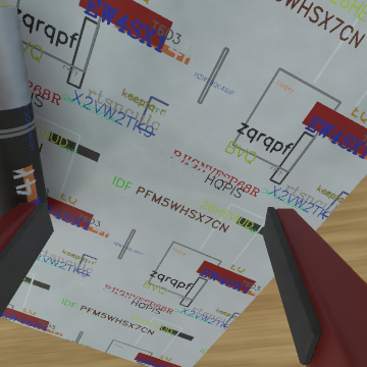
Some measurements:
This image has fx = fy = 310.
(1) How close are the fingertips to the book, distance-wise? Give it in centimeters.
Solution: Approximately 2.2 cm
